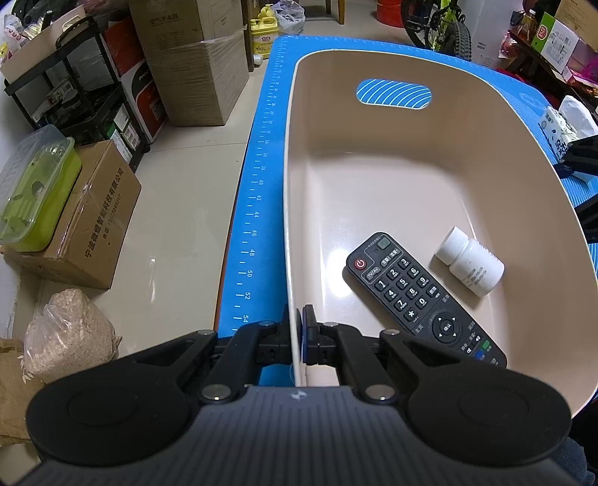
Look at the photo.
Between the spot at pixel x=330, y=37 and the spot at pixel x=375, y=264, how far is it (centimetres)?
51.1 centimetres.
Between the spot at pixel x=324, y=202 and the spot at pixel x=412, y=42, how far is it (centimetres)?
184.0 centimetres.
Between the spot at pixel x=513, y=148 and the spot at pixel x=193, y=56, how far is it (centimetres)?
92.2 centimetres.
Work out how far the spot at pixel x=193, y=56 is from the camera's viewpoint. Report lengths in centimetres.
70.9 centimetres.
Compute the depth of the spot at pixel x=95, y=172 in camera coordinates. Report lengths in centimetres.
60.3 centimetres.
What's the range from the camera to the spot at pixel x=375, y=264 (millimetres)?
216 millimetres.
